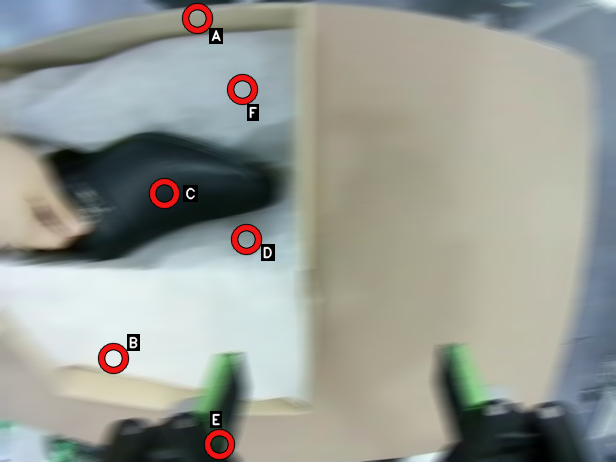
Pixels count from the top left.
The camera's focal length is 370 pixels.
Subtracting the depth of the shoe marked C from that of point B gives 9 cm.
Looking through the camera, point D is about 29 cm away.
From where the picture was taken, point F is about 29 cm away.
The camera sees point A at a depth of 25 cm.
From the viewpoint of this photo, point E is 9 cm away.
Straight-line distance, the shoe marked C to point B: 23 cm.
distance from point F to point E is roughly 27 cm
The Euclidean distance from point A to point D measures 19 cm.
